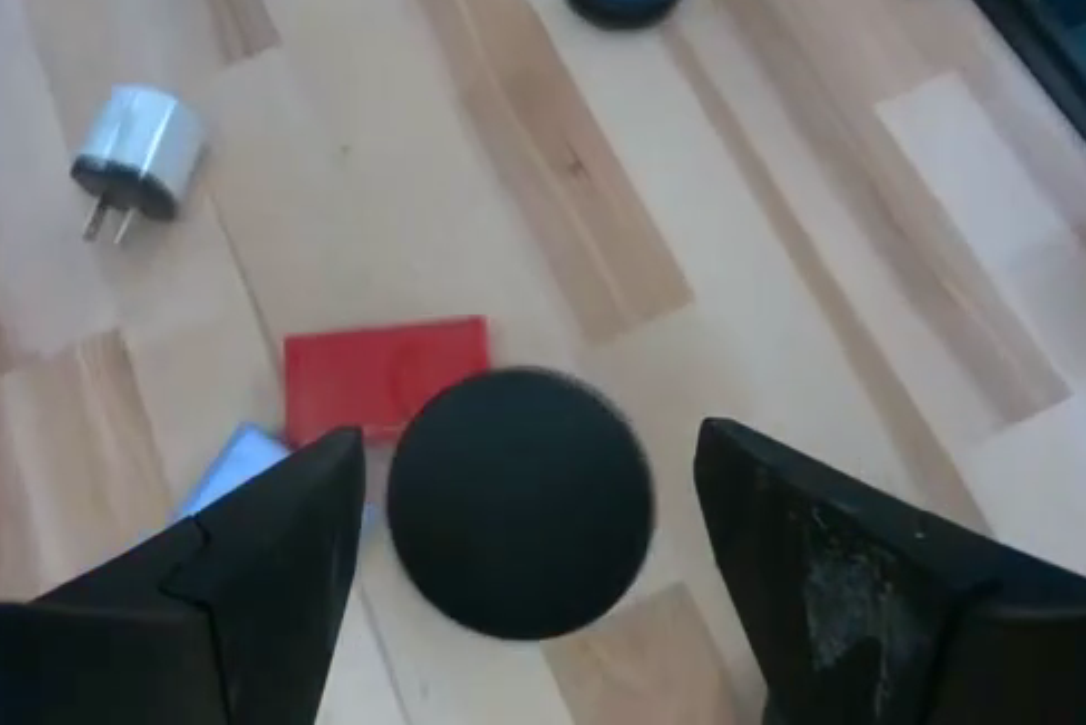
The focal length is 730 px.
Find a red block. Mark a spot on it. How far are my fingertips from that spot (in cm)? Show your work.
Where the fingertips would meet: pixel (540, 456), depth: about 11.0 cm
Red block: pixel (386, 378), depth: about 21.4 cm
Forward = object depth - fingertip depth = 21.4 - 11.0 = 10.4 cm
Right of the fingertips: about -3.6 cm
Down from the fingertips: about -0.5 cm
Straight-line distance = sqrt(forward^2 + right^2 + down^2) = sqrt(10.4^2 + (-3.6)^2 + (-0.5)^2) = 11.0 cm
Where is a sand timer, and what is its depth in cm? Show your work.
Position in the image: (520, 505)
Opposite edges: (520, 366), (520, 639)
Size in the image = 639 - 366 = 273 px
True size: about 4.5 cm
Depth = focal length * true size / size in the image = 730 * 4.5 / 273 = 12.0 cm
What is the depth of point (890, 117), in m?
0.244
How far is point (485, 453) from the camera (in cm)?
12.5
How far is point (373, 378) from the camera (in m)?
0.214
